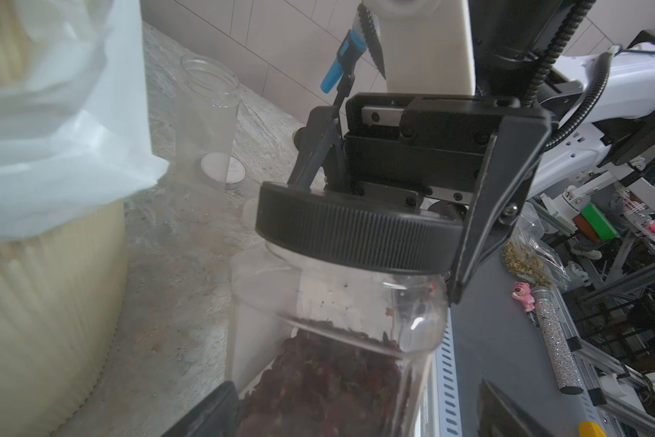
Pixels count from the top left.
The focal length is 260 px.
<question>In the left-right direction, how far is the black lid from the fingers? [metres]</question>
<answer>0.008 m left</answer>
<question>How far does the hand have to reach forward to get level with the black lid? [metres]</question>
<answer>0.010 m</answer>
